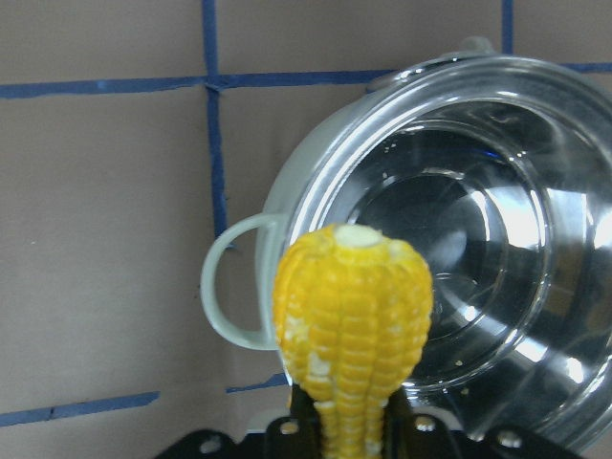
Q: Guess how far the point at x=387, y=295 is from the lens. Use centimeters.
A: 12.4 centimeters.
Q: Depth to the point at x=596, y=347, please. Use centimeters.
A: It's about 28.8 centimeters away.
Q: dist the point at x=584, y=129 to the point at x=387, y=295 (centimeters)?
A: About 20.1 centimeters.
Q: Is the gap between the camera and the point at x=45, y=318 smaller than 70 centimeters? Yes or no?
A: Yes
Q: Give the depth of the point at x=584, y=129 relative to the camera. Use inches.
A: Around 9.9 inches.
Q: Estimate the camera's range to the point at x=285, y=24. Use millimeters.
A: 334 millimeters from the camera.
